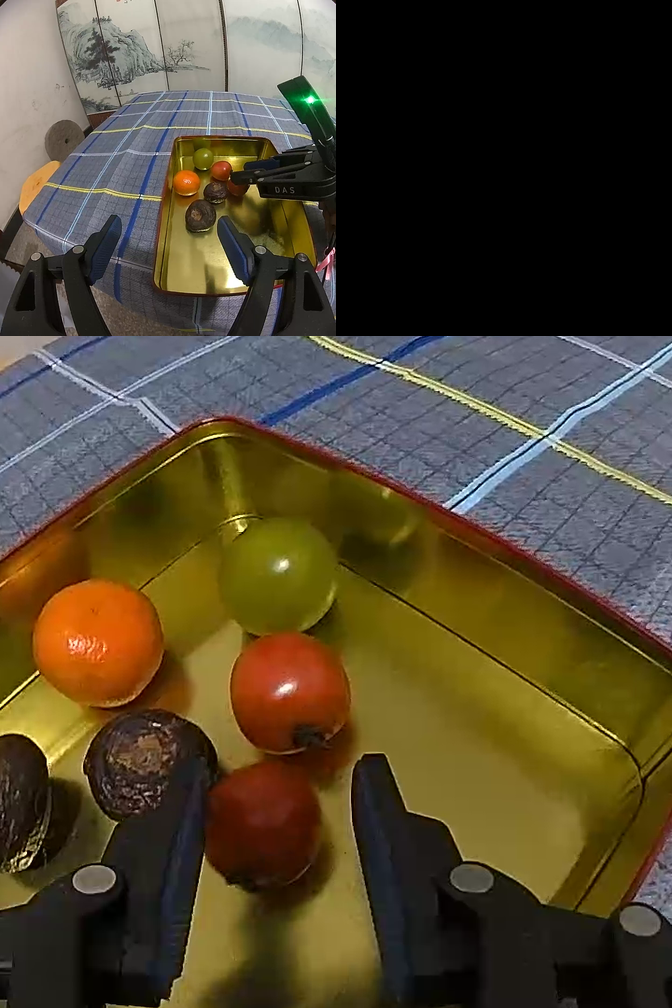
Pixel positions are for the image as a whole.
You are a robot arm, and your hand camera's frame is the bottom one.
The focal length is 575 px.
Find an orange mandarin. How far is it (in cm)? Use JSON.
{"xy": [99, 644], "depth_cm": 15.8}
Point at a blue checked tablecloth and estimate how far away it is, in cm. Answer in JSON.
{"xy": [561, 383], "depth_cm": 24.9}
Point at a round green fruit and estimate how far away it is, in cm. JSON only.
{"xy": [281, 574], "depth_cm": 16.2}
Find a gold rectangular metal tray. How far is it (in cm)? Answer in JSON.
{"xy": [607, 662], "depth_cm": 12.3}
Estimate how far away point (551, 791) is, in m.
0.14
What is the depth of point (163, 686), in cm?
18.0
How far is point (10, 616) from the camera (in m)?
0.17
